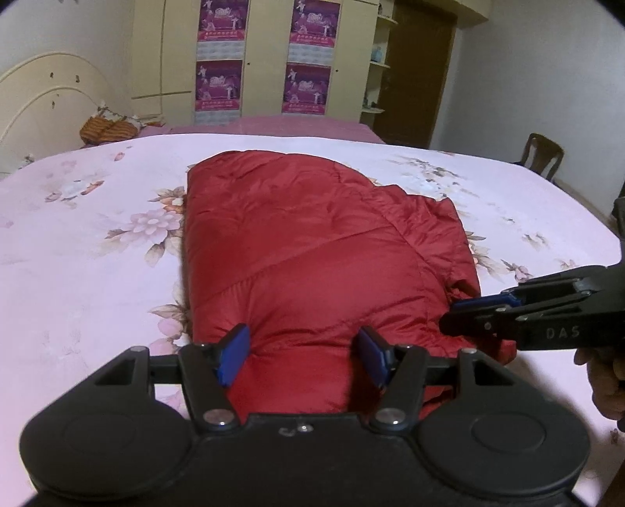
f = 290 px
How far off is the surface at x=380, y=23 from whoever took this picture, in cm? about 204.8 cm
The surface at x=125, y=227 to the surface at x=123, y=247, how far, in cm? about 4.2 cm
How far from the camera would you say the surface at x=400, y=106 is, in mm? about 2680 mm
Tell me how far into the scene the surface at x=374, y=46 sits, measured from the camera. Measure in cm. about 222.7 cm
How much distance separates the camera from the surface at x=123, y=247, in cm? about 25.5 cm
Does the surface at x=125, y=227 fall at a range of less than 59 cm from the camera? yes
